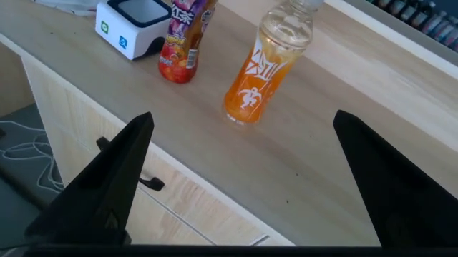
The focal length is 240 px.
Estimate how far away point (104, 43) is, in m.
0.421
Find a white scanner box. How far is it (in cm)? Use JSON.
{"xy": [132, 21], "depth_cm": 38.8}
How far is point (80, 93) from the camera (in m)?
0.353
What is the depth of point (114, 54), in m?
0.413
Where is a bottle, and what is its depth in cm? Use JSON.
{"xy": [283, 36], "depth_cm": 27.7}
